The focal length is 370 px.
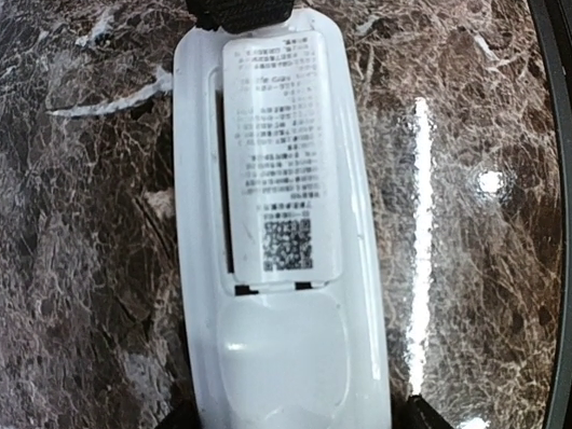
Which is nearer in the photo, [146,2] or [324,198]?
[324,198]

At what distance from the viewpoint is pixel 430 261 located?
0.099m

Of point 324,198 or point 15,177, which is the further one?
point 15,177

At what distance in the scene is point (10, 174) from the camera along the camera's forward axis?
11.1 centimetres

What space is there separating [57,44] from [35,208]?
2.63 inches

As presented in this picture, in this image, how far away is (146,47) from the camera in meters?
0.115

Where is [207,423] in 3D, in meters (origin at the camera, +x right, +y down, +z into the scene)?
(-0.020, 0.052, 0.081)

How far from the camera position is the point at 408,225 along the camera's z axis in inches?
3.98

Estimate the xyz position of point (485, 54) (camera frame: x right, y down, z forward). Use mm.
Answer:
(69, -56, 108)

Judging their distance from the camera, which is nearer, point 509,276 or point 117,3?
point 509,276

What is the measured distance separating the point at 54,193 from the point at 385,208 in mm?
107

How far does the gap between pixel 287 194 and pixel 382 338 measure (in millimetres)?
41

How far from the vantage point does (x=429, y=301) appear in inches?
3.84

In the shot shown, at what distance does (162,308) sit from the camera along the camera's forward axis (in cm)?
10.1

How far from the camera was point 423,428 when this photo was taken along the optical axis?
0.082 metres

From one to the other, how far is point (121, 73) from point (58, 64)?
0.106 feet

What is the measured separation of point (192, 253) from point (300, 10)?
0.237ft

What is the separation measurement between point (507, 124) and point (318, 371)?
0.096 meters

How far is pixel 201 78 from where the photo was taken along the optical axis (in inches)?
3.56

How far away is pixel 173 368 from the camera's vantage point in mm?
98

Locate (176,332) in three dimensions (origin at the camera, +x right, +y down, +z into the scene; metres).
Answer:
(-0.032, 0.034, 0.100)
